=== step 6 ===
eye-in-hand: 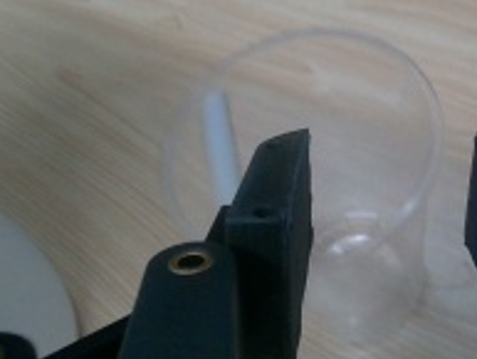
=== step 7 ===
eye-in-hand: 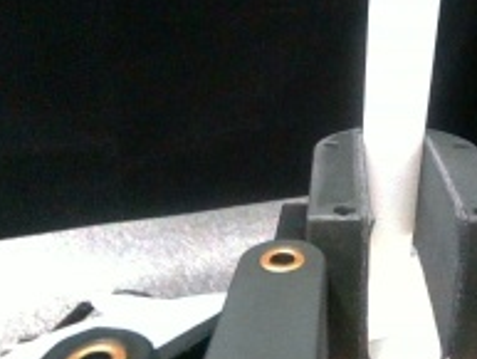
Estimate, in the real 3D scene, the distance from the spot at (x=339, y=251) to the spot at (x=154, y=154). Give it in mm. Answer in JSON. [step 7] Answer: {"answer_mm": 1286}
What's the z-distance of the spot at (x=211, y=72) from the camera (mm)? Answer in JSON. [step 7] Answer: {"answer_mm": 1259}
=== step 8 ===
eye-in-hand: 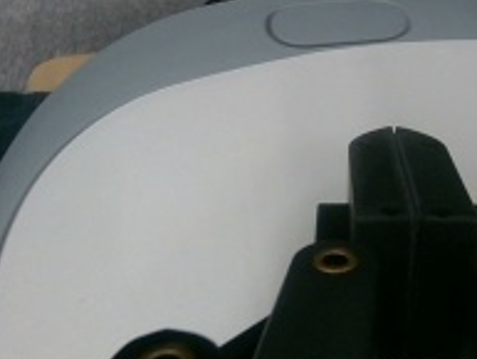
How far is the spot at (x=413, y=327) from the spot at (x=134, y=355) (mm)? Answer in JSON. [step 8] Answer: {"answer_mm": 43}
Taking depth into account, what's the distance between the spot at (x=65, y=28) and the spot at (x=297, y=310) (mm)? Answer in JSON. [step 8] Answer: {"answer_mm": 1431}
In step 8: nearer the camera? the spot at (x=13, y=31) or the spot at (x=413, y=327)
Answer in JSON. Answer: {"answer": "spot at (x=413, y=327)"}
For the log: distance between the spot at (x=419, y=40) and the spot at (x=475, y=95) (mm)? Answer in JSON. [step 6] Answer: {"answer_mm": 45}
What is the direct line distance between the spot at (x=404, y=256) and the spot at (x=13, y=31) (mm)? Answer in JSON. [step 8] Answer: {"answer_mm": 1458}
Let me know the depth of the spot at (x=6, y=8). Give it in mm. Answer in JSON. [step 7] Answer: {"answer_mm": 1091}
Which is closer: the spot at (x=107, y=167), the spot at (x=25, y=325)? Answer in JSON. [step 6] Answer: {"answer": "spot at (x=25, y=325)"}
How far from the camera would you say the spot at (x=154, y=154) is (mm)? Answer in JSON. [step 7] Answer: {"answer_mm": 1343}
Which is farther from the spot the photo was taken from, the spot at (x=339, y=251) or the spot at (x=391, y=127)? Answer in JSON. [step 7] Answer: {"answer": "spot at (x=391, y=127)"}
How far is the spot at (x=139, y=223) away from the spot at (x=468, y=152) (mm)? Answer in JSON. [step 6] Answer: {"answer_mm": 147}
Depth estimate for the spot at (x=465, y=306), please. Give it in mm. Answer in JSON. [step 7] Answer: {"answer_mm": 75}
